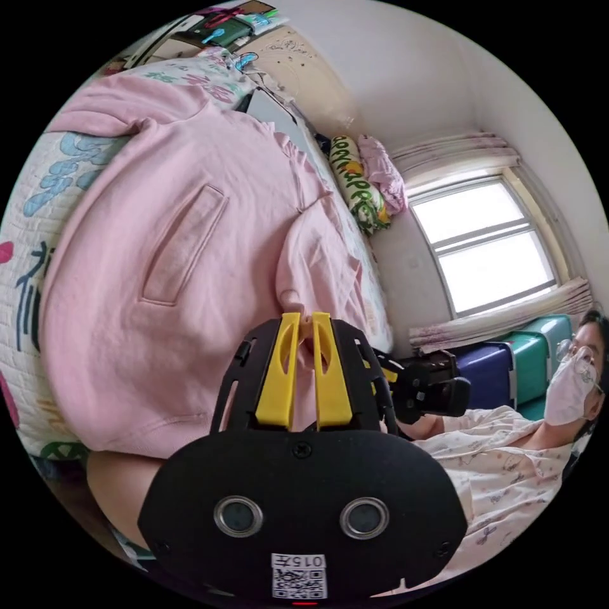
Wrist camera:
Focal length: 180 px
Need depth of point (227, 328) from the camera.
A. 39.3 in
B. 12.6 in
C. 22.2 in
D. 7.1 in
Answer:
D. 7.1 in
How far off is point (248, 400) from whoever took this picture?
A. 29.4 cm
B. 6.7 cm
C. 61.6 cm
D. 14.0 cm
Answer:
B. 6.7 cm
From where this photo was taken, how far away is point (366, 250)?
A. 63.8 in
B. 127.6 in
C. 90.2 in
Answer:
A. 63.8 in
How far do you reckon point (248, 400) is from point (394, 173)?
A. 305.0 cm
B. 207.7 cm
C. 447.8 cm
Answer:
B. 207.7 cm
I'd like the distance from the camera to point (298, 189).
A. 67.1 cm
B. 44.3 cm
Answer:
B. 44.3 cm
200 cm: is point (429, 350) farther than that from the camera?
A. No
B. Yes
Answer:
A. No
